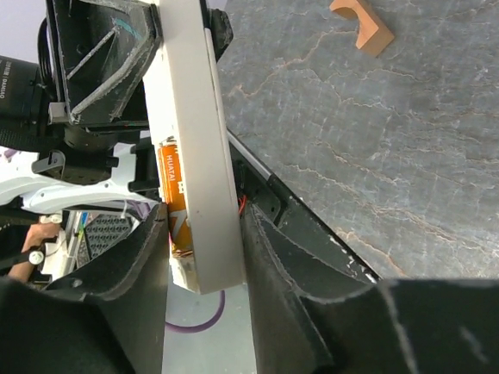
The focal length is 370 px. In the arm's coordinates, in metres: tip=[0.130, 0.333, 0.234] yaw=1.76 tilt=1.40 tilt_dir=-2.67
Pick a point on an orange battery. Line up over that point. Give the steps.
Orange battery: pixel (169, 165)
Spot straight below the gripper: (480, 250)
Offset right in the image ≈ 0.000 m
Offset up in the image ≈ 0.016 m
Image right, in the arm's axes = (cos(yaw), sin(yaw)) = (cos(1.76), sin(1.76)) = (-0.188, 0.982)
Image up, in the arm's axes = (-sin(yaw), cos(yaw)) = (-0.982, -0.188)
Move = offset right × image right + offset up × image up = 0.000 × (-0.188, 0.982) + 0.016 × (-0.982, -0.188) = (-0.016, -0.003) m
Goal = tip + move = (0.130, 0.333) + (-0.016, -0.003) = (0.114, 0.330) m
Distance to move = √((-0.016)² + (-0.003)²) = 0.016 m
Lined up already (within 0.02 m)? 0.016 < 0.02, so yes
